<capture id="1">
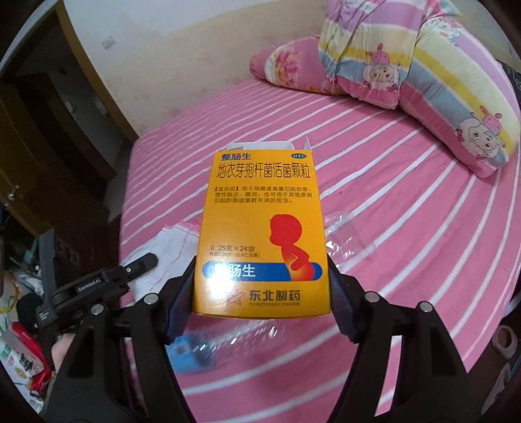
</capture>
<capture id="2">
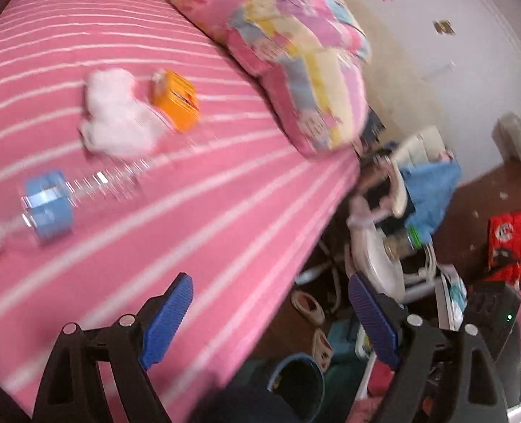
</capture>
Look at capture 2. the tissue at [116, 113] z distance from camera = 23.6 cm
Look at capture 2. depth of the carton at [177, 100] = 29.3 cm
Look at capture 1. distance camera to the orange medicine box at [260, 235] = 10.3 cm
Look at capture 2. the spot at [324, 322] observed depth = 115.2 cm
